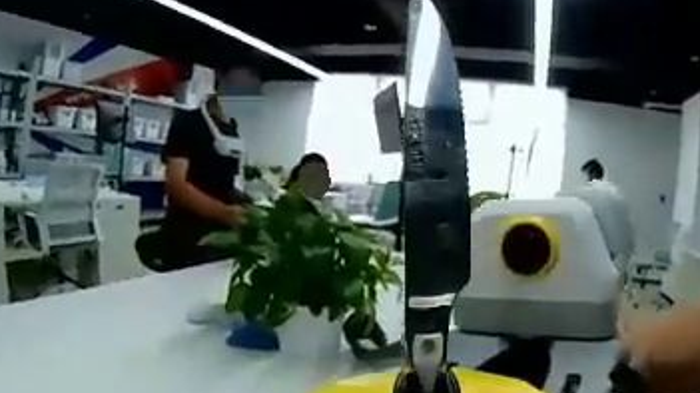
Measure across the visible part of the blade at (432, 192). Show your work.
Actual size ≈ 1.6 cm
Opposite edges: (403, 192), (467, 192)
Size in the image = 467 - 403 = 64 px
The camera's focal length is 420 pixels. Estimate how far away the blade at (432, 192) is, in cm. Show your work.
Depth = focal length * actual size / size in the image = 420 * 1.6 / 64 = 10.5 cm
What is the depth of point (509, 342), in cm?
17.9
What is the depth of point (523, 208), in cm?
17.9
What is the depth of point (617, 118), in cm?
458.9
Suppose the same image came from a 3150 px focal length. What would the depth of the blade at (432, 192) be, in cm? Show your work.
Depth = focal length * actual size / size in the image = 3150 * 1.6 / 64 = 78.8 cm
